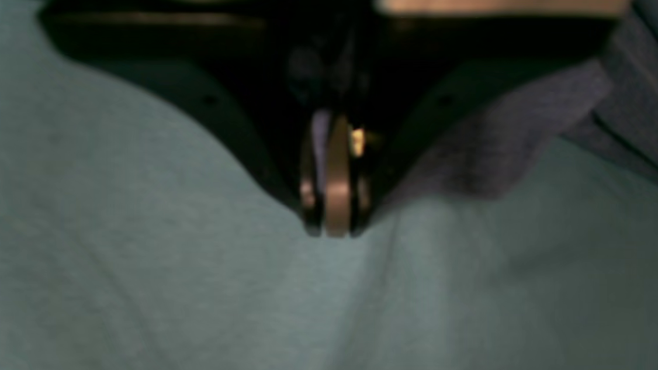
<question>Check if the spot at pixel x=85, y=302 is closer to camera than the spot at pixel x=313, y=263. Return JSON.</question>
<answer>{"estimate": true}</answer>
<question>Check if the spot at pixel x=504, y=180 is closer to camera than the spot at pixel x=67, y=221. Return JSON.</question>
<answer>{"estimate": false}</answer>
<question>Check if the spot at pixel x=592, y=297 is closer to camera than the spot at pixel x=428, y=220. Return JSON.</question>
<answer>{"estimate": false}</answer>
<question>Is the spot at pixel x=284, y=238 less than 20cm away from where the picture was taken? Return JSON.</question>
<answer>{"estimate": true}</answer>
<question>What's the spatial distance between the spot at pixel x=592, y=297 and the spot at pixel x=284, y=238? (Unit: cm) Return JSON.</question>
<answer>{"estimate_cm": 20.5}</answer>
<question>Could you tell me how far apart the spot at pixel x=85, y=302 and the spot at pixel x=313, y=263 really are? (Unit: cm) Return JSON.</question>
<answer>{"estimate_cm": 6.5}</answer>
<question>In three-dimensional space, how far apart are the spot at pixel x=504, y=180 and the spot at pixel x=428, y=220? (Unit: cm) Return JSON.</question>
<answer>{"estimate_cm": 5.1}</answer>
